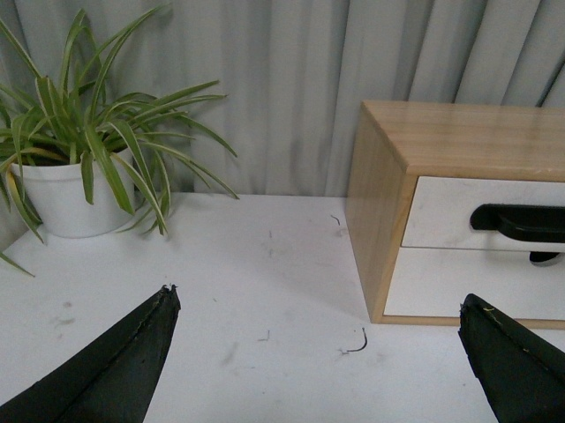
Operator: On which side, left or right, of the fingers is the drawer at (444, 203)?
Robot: right
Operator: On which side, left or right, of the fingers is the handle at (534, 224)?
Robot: right
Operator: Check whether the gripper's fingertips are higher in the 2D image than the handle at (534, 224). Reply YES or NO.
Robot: NO
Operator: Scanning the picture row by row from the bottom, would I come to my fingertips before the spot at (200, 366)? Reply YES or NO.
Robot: NO
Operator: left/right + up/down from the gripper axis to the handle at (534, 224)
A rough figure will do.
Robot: 23cm to the right, 10cm down
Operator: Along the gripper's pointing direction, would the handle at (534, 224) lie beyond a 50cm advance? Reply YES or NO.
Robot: NO
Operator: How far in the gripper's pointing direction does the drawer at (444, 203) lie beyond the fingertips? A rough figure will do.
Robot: 22cm
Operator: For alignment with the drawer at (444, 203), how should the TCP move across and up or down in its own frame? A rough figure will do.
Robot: 15cm to the right, 9cm down
